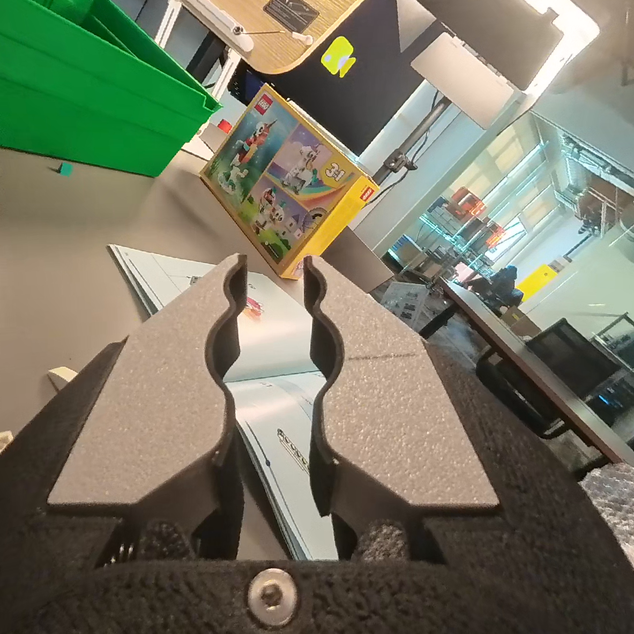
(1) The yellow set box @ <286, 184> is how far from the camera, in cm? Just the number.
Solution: 48.0
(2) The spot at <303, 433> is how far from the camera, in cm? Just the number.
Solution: 26.4
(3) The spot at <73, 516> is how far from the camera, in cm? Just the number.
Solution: 6.1
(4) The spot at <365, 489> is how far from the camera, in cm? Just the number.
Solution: 7.0
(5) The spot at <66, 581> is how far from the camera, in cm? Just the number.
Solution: 5.4
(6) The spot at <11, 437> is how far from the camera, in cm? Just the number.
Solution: 15.1
